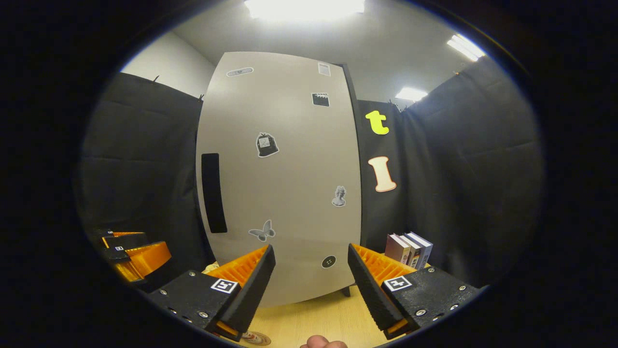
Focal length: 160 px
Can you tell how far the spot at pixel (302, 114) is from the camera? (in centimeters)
Around 29.5 centimeters
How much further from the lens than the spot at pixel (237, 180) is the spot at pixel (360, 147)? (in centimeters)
Around 11.3 centimeters
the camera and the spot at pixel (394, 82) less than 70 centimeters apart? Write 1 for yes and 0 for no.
0
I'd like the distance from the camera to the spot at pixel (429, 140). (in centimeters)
Around 82.3 centimeters
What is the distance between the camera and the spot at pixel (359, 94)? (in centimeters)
Around 132.8 centimeters
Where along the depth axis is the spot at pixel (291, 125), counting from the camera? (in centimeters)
Around 28.6 centimeters
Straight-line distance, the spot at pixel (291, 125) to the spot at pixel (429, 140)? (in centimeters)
Around 104.7 centimeters
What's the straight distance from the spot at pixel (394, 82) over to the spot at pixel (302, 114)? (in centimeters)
Around 206.5 centimeters
